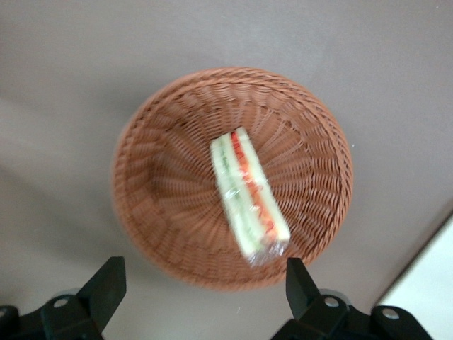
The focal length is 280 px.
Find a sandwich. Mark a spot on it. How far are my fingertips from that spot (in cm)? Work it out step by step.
Where the fingertips would meet: at (208, 261), depth ≈ 16.3 cm
Sandwich: at (248, 201), depth ≈ 28.9 cm
Ahead = object depth - fingertip depth = 28.9 - 16.3 = 12.6 cm
Right of the fingertips ≈ 3.3 cm
Down from the fingertips ≈ -2.3 cm
Straight-line distance = √(ahead² + right² + down²) = √(12.6² + 3.3² + (-2.3)²) = 13.2 cm
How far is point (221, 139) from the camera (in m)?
0.341
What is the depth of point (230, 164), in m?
0.316
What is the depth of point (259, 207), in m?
0.285
